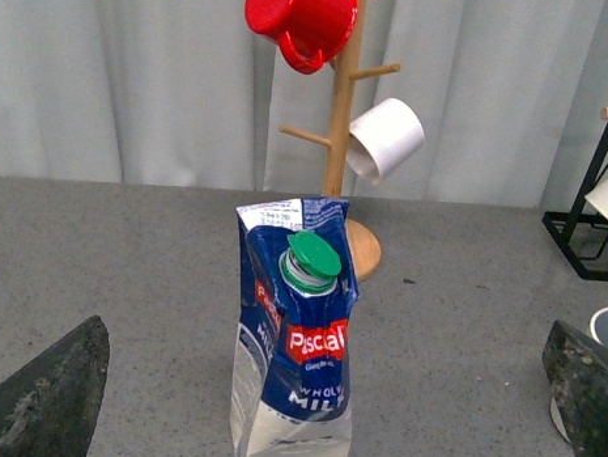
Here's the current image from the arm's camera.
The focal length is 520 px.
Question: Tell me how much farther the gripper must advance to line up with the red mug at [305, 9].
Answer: 36.4 centimeters.

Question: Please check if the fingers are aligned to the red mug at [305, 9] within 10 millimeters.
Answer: No.

